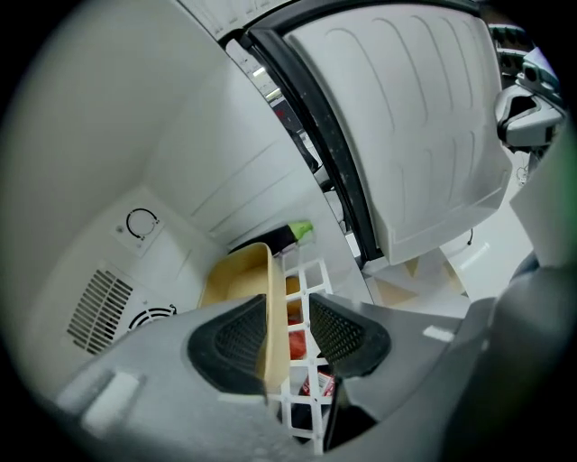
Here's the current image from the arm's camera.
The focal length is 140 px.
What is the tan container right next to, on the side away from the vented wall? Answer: A white grid rack
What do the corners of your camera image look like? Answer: Dark and rounded off
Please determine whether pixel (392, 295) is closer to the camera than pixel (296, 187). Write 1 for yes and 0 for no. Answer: 0
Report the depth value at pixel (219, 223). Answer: 20.8 cm.
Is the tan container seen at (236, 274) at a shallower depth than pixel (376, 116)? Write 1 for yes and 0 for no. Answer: 0
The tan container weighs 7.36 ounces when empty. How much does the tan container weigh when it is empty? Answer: 7.36 ounces
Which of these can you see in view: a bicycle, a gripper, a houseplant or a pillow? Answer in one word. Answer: Gripper
